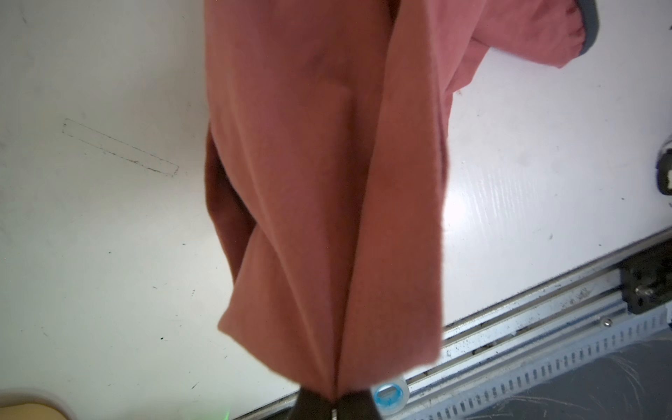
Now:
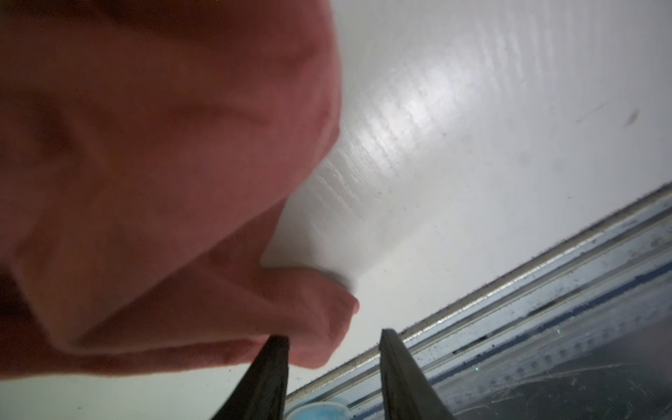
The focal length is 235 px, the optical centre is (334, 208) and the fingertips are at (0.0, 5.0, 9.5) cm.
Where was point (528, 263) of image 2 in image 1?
[515, 296]
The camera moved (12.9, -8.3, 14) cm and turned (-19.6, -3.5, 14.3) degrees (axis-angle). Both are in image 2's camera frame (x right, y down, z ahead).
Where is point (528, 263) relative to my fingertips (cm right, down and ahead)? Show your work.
In image 1: (515, 296)
Lens distortion: small
With the camera's turn undone = (515, 296) rotated by (19.6, 3.5, -14.3) degrees = (539, 166)
Parallax in y = 166 - 263 = -97 px
Pixels from centre = 166 - 208 = -42 px
Depth = (focal length * move down - pixels from centre * move ahead) / parallax = (235 * (-8.3) - (-42) * 14) / (-97) = (-1950.5 - (-588)) / (-97) = -1362.5 / (-97) = 14.0 cm
Right of the camera ~ 11.6 cm
Down from the camera ~ 3.1 cm
Offset = (right, down, depth) - fingertips = (11.6, 3.1, 14.0) - (0.0, 5.0, 9.5) = (11.6, -1.9, 4.5) cm
Is that point where the fingertips would close? no
